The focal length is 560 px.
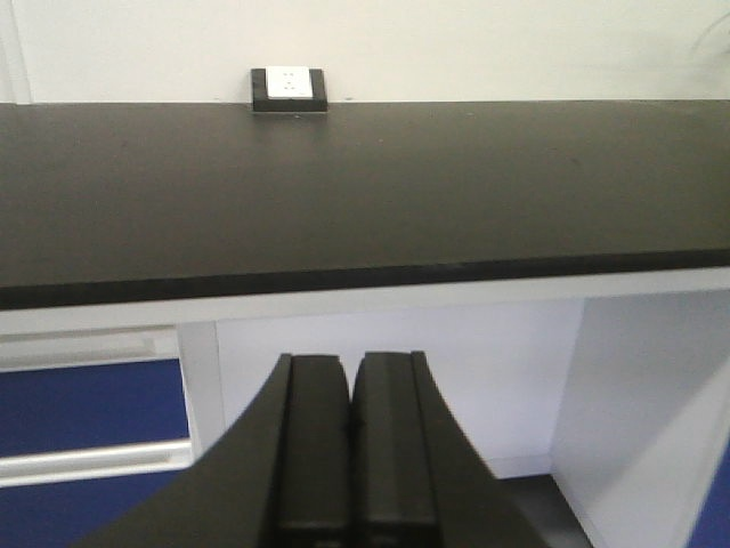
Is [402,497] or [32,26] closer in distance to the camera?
[402,497]

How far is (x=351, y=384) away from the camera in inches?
41.79

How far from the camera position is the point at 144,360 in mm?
562

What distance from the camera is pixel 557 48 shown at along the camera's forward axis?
1.217 metres

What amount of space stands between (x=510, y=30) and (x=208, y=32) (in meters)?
0.616

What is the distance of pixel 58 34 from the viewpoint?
104.6cm

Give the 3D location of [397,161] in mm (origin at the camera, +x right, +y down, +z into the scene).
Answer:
(66, -127, 823)

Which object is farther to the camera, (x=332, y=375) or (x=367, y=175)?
(x=367, y=175)

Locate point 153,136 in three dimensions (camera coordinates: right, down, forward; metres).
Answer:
(-0.321, -0.180, 0.911)

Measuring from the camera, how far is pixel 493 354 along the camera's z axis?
3.566 ft

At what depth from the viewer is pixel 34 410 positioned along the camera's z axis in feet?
1.852

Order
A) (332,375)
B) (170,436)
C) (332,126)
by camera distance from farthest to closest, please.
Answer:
(332,126)
(170,436)
(332,375)

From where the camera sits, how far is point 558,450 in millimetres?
1200

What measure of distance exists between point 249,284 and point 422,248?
0.581ft

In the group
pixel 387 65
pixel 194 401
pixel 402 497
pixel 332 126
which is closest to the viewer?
pixel 402 497

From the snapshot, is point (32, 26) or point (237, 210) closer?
point (237, 210)

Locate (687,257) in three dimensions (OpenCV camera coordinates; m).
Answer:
(0.348, 0.010, 0.590)

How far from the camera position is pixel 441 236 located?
1.955 feet

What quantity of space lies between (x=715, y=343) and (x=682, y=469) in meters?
0.212

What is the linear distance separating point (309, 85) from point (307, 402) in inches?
42.31

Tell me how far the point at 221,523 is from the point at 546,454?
131.9 centimetres

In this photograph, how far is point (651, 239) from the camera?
606mm

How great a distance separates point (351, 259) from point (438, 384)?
630mm
